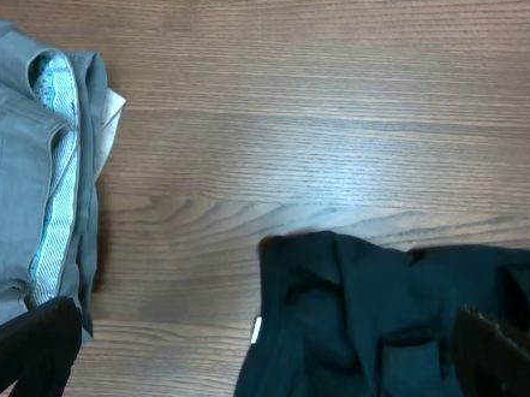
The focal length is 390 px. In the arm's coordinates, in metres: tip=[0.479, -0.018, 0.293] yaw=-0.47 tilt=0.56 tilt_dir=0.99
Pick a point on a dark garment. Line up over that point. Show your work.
Dark garment: at (364, 301)
Going straight down, the gripper lands at: (246, 243)
Offset right in the image: about 0.102 m
Offset up in the image: about -0.047 m
Image right, in the arm's axes = (cos(yaw), sin(yaw)) = (cos(-0.47), sin(-0.47)) = (0.892, -0.453)
Image up, in the arm's axes = (-sin(yaw), cos(yaw)) = (0.453, 0.892)
Move = offset right * image right + offset up * image up = 0.102 * (0.892, -0.453) + (-0.047) * (0.453, 0.892) = (0.070, -0.088) m
New position = tip + move = (0.479, -0.018) + (0.070, -0.088) = (0.549, -0.106) m
Length of the move = sqrt(0.070^2 + (-0.088)^2) = 0.112 m
Lined up before the move (within 0.02 m)? 0.112 >= 0.02, so no
